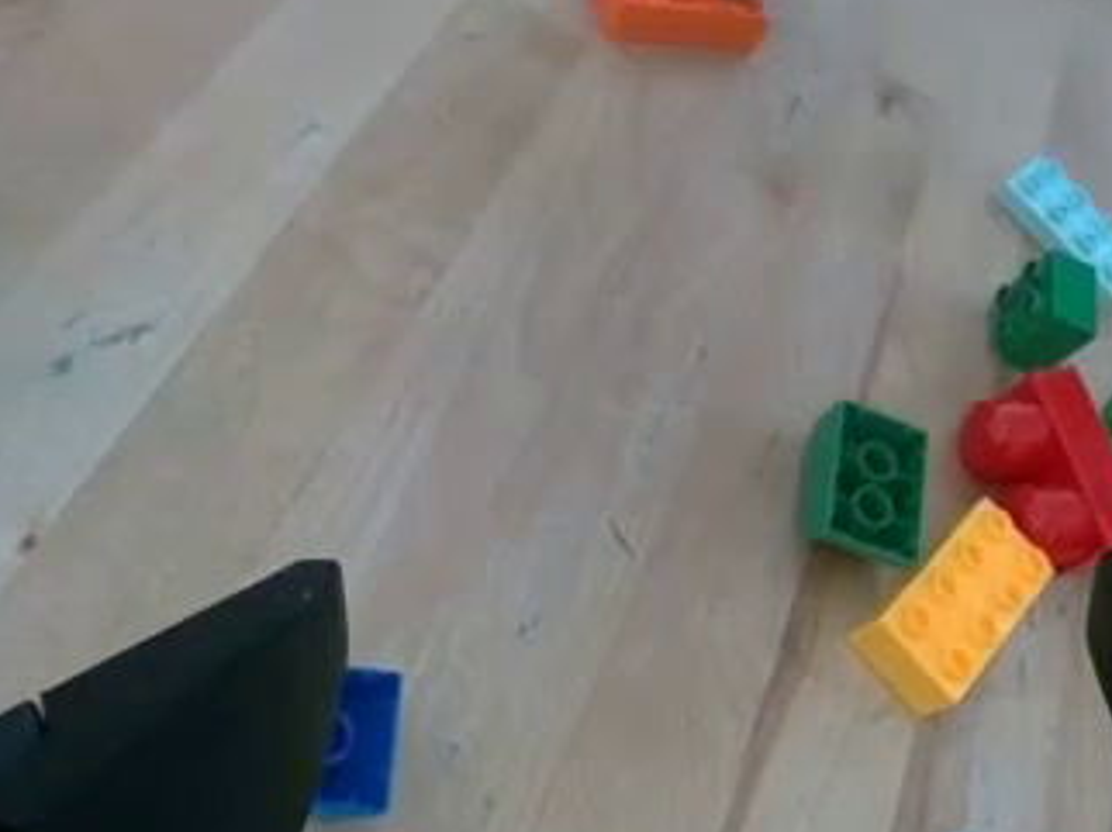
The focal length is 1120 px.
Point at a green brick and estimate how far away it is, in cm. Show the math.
Pixel: (861, 478)
Edges: (858, 554), (868, 409)
Size in the image = √((868 - 858)² + (554 - 409)²) = 145 px
Real size ≈ 4.6 cm
Distance from the camera = focal length · real size / size in the image = 1120 · 4.6 / 145 = 35.5 cm
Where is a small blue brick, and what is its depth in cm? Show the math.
Pixel: (364, 743)
Edges: (348, 818), (383, 670)
Size in the image = √((383 - 348)² + (818 - 670)²) = 152 px
Real size ≈ 3.3 cm
Distance from the camera = focal length · real size / size in the image = 1120 · 3.3 / 152 = 24.3 cm
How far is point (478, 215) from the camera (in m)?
0.360
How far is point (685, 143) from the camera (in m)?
0.408
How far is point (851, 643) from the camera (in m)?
0.331
